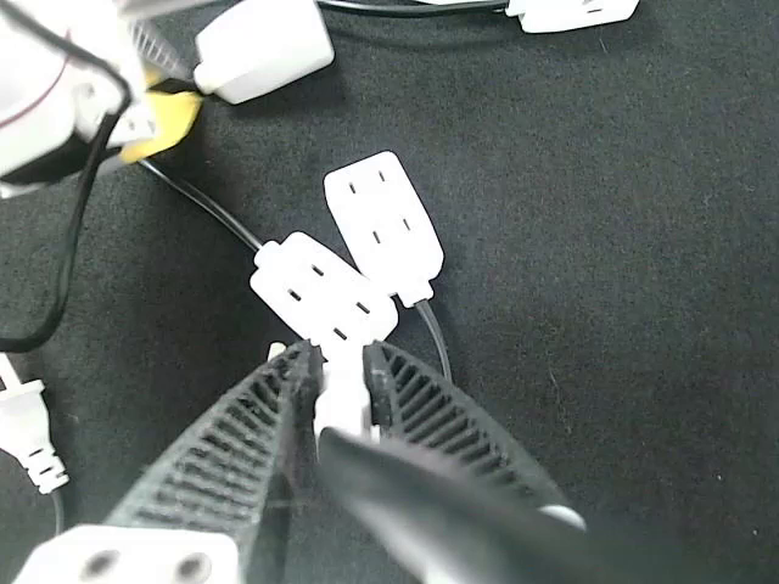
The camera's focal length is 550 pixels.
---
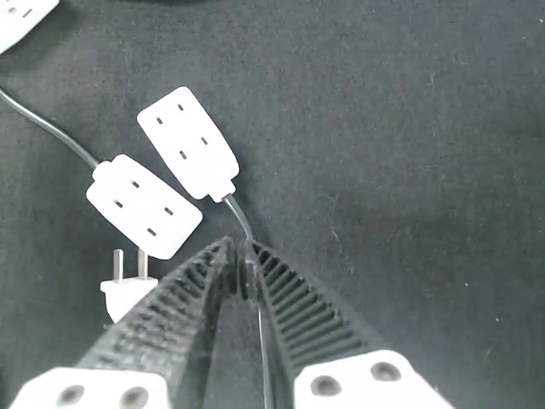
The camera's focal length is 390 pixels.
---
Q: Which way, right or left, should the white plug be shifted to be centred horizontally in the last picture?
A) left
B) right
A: B
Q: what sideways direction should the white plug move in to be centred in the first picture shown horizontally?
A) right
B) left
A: A
